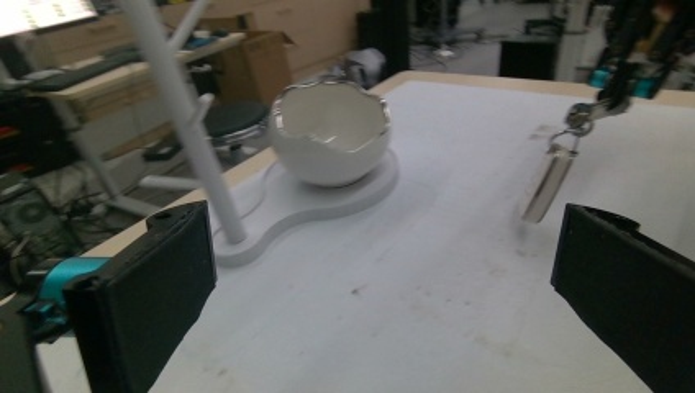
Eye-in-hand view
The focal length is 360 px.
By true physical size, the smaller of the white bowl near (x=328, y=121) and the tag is the tag.
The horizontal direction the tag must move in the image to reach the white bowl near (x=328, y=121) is left.
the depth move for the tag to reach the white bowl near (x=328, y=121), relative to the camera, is farther
